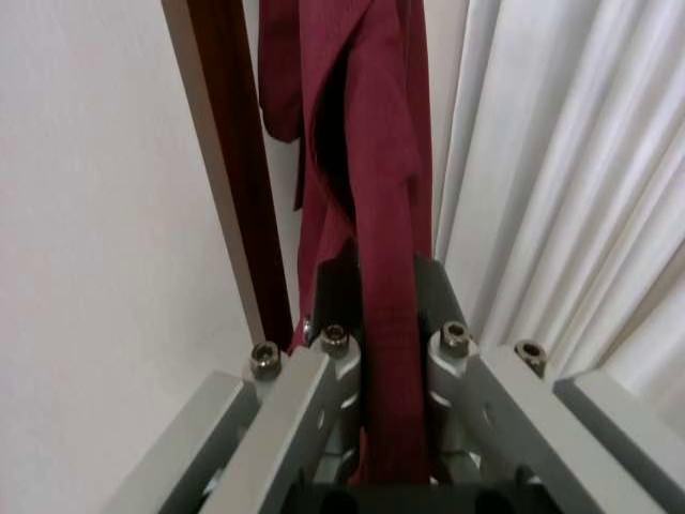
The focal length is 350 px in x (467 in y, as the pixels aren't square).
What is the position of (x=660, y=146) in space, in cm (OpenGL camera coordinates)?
(35.3, 9.3, -37.5)

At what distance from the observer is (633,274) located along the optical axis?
17.55 inches

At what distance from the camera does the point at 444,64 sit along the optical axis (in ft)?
2.049

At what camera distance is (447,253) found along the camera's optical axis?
76.8 centimetres

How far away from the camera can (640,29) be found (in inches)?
13.95

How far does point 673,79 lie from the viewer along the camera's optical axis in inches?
13.80

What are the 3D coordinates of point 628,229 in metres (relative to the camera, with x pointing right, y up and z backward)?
(0.361, 0.028, -0.427)

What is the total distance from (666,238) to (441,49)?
39.0cm

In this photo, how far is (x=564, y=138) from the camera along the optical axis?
1.462 ft

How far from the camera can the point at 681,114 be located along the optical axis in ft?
1.171

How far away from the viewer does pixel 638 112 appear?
37.9cm

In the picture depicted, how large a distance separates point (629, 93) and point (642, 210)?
107 mm

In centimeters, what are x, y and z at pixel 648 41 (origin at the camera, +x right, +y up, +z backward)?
(31.8, 16.8, -35.3)

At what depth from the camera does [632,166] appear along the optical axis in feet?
1.314
